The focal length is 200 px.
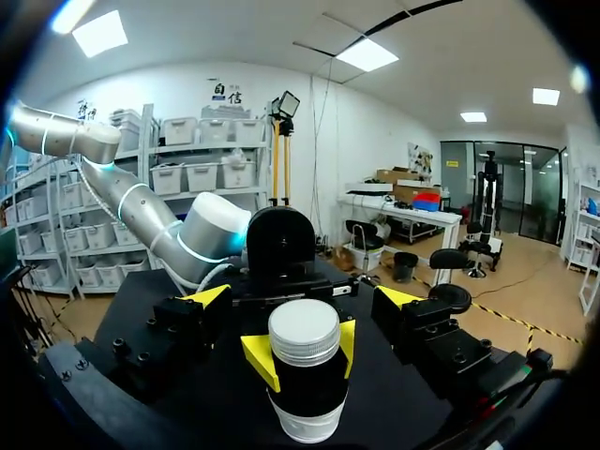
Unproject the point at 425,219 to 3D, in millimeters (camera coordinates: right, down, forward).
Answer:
(1069, -6, 1521)

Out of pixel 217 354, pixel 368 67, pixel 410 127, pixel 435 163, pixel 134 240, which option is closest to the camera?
pixel 217 354

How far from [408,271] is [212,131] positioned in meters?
2.290

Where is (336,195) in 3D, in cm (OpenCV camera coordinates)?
(45.1, -35.8, 278.4)

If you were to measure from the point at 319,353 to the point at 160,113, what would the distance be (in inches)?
98.70

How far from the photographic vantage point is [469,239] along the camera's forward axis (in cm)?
198.4

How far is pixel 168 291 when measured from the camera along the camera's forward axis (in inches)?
15.96

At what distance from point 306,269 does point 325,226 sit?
8.554 feet

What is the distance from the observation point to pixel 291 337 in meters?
0.086

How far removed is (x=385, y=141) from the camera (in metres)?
3.136

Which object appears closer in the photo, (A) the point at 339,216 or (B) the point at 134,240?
(B) the point at 134,240

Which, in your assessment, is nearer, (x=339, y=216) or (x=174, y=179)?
(x=174, y=179)

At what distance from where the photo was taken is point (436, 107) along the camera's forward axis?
2779mm

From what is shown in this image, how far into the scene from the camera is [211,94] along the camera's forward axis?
5.769ft

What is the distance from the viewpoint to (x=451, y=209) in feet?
14.313

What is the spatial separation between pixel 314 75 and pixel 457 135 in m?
4.293

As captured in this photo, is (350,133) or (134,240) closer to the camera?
(134,240)

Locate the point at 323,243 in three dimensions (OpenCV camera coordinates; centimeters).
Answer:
(27.6, 32.1, 278.2)

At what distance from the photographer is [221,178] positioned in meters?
1.600

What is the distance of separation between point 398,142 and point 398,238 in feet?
6.099

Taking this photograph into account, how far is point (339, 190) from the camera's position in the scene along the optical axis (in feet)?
9.179

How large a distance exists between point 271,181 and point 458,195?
5.094 metres

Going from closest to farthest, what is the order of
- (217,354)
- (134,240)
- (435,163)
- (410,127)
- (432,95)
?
(217,354) → (134,240) → (432,95) → (410,127) → (435,163)
